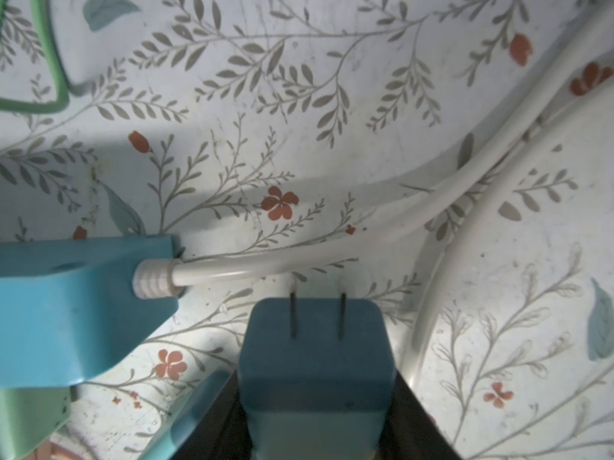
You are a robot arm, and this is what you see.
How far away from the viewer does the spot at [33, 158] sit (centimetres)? 11.8 cm
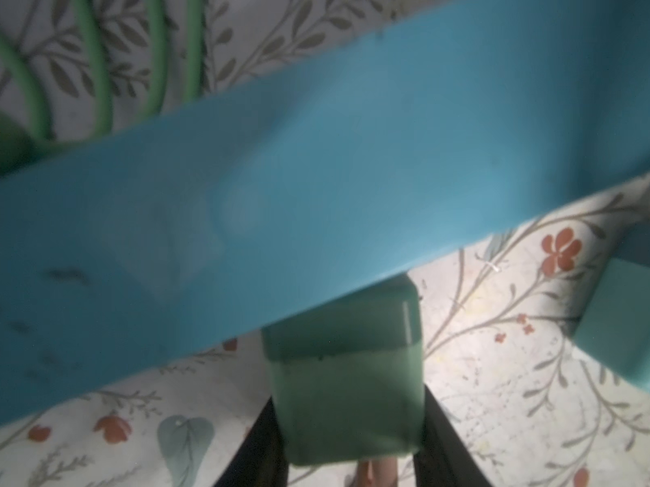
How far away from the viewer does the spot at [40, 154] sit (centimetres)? 8.5 cm
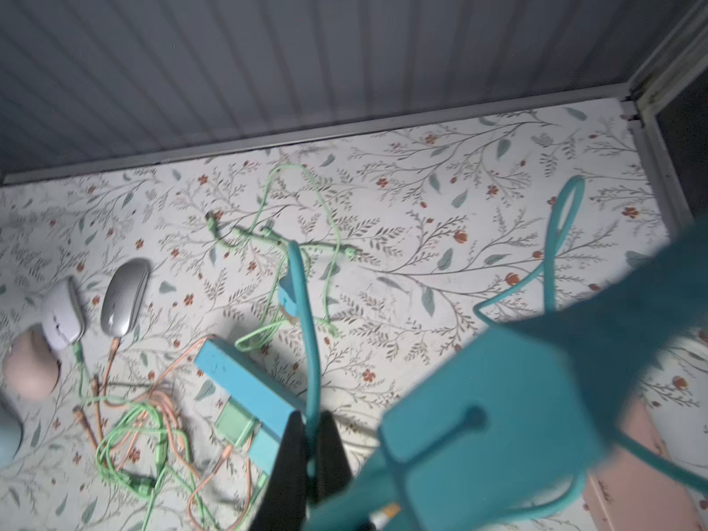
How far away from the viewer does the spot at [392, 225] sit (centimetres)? 42.3 cm
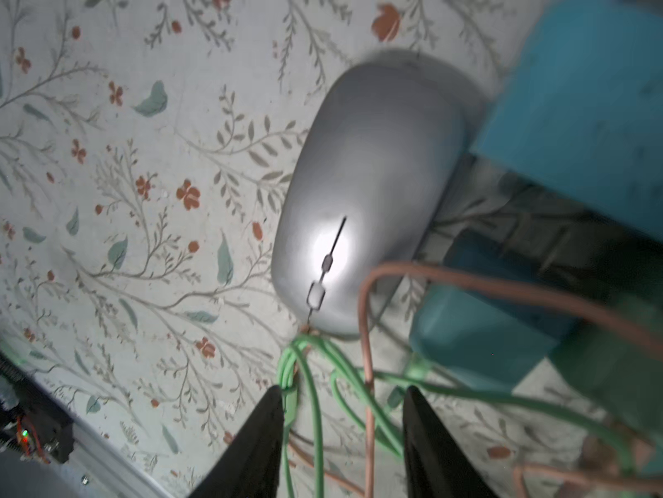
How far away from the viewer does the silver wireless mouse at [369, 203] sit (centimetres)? 9.9 cm
